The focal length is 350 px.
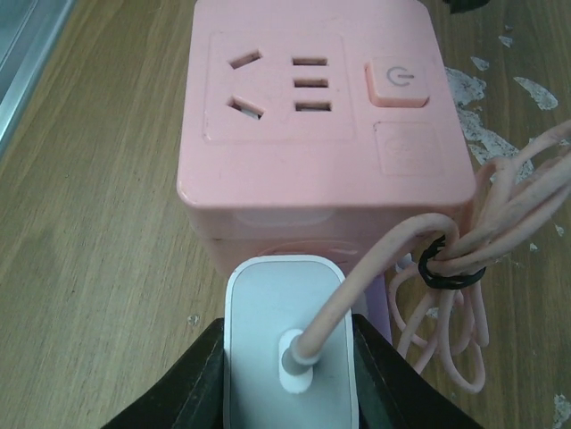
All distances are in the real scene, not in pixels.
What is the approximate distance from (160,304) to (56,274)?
46mm

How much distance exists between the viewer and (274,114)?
0.235ft

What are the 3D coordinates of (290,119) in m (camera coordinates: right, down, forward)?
(0.001, -0.020, 0.071)

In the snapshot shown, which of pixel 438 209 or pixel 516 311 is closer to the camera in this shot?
pixel 438 209

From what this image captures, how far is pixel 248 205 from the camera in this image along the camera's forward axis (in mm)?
64

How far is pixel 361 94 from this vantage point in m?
0.074

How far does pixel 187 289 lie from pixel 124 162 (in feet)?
0.228

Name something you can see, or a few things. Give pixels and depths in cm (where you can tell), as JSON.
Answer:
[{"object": "pink cord", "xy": [463, 267]}, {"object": "white plug", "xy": [287, 345], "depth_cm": 6.9}, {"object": "socket", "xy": [307, 126], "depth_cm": 7.1}]

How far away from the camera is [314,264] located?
0.077 m

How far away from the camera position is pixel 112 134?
6.73 inches

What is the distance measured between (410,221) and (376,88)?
2.9 cm

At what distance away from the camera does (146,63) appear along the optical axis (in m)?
0.187

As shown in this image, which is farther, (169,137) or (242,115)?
(169,137)

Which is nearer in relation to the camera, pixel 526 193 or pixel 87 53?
pixel 526 193

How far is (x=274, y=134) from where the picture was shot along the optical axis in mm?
70

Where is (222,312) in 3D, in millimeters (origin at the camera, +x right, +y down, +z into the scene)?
(-27, 40, 145)

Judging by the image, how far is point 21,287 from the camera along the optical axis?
0.144 m
